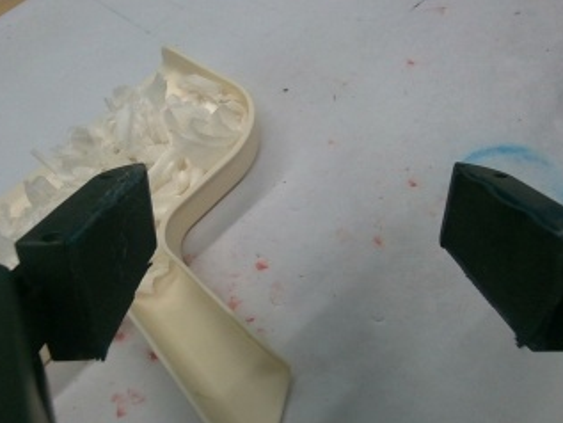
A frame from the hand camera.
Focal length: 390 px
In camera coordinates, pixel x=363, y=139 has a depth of 6.8 in.
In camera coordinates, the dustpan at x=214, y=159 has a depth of 6.4 in.
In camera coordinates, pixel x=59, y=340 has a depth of 2.8 in.
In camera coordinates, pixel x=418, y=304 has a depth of 5.2 in.
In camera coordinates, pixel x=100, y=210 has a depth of 3.0 in.
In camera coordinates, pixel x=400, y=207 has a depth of 6.0 in.
